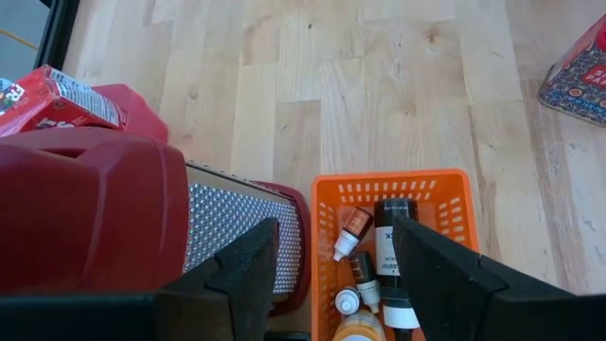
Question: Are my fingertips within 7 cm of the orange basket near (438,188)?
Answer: No.

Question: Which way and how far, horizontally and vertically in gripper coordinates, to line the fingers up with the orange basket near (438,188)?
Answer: Right by 9.3 cm; down by 3.6 cm.

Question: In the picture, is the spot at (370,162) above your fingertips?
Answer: Yes.

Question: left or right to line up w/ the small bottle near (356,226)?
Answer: right

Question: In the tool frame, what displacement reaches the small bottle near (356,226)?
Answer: Right by 3.2 cm; down by 7.4 cm; forward by 13.0 cm.

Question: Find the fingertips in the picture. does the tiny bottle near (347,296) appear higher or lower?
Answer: Lower.

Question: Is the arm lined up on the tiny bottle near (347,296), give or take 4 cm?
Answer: No.

